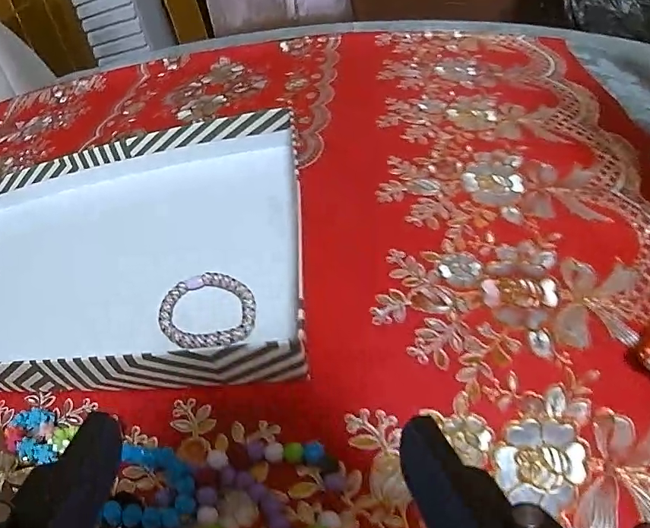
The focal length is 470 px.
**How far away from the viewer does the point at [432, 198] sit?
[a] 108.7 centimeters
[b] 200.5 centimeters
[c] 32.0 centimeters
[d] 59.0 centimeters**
c

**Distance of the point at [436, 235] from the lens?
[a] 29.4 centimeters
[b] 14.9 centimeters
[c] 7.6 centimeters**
a

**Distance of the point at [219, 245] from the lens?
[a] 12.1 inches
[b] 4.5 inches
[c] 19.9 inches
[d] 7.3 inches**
a

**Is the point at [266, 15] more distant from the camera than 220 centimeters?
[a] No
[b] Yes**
a

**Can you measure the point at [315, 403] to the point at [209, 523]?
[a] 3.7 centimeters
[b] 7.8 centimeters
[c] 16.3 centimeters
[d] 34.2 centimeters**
b

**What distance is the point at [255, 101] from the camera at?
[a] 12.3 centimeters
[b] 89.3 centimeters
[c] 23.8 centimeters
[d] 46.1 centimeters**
d

